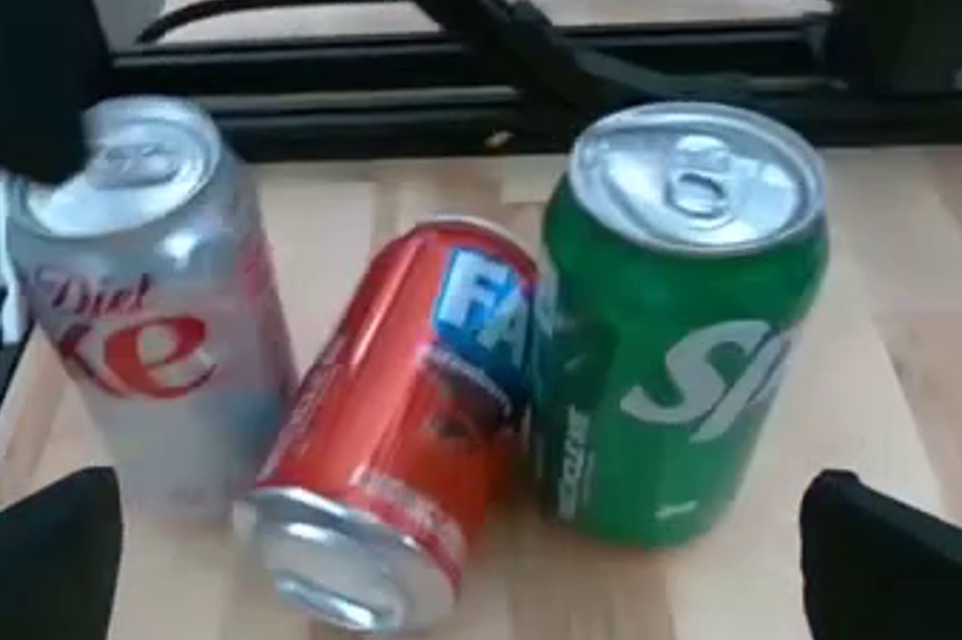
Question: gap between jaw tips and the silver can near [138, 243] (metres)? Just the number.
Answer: 0.130

